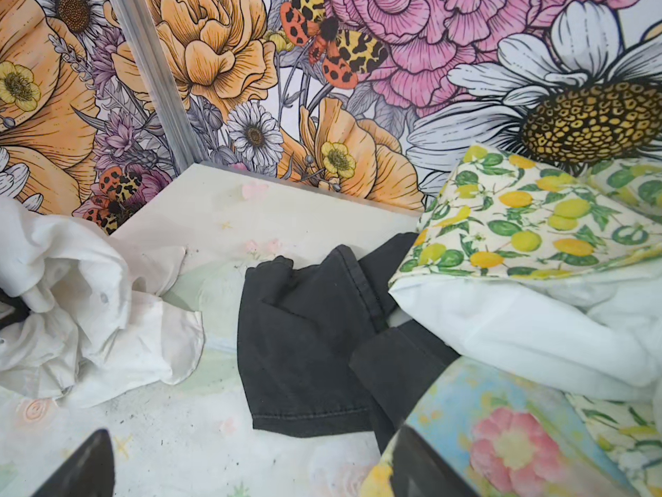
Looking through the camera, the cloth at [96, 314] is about 13.2 inches away.
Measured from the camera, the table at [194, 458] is 12.8 inches away.
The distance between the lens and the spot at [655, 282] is 10.1 inches.
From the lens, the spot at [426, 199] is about 21.5 inches away.
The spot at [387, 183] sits 22.1 inches from the camera.
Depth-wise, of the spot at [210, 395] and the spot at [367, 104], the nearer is the spot at [210, 395].
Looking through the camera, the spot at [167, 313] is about 15.7 inches away.
